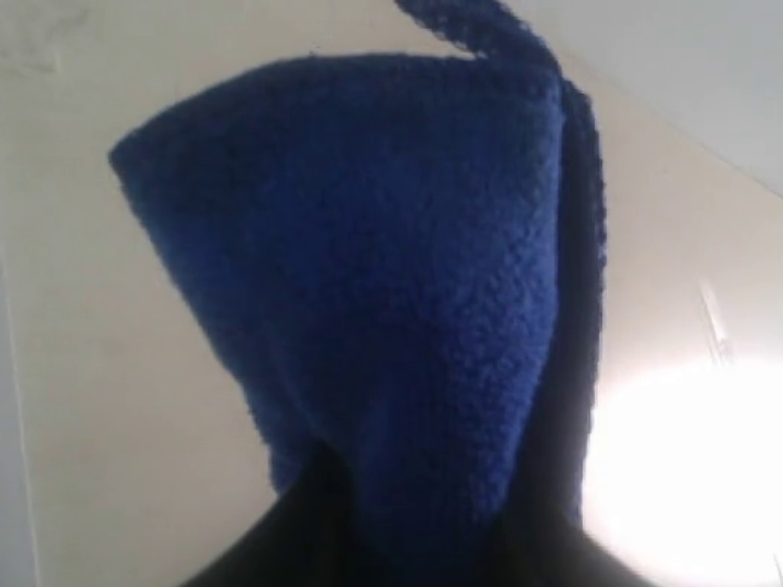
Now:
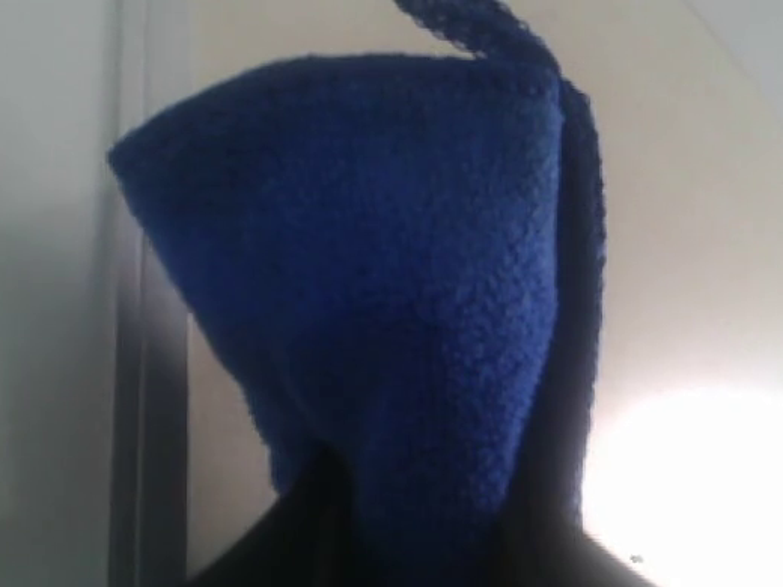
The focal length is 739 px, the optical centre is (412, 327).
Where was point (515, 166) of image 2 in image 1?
moved
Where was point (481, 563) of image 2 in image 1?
on the gripper
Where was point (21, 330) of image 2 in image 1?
out of view
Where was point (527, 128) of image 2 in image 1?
moved
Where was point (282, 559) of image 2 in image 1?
on the gripper
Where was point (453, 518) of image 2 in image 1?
on the gripper
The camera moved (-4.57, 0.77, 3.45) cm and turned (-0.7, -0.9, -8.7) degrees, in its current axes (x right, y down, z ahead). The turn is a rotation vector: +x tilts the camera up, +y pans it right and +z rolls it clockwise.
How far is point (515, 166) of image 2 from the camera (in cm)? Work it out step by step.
Match in image 1: it moved, so can't triangulate
Depth ≈ 9.5 cm
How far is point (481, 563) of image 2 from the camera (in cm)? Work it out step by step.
Match in image 1: it moves with the camera, so can't triangulate
Depth ≈ 8.2 cm
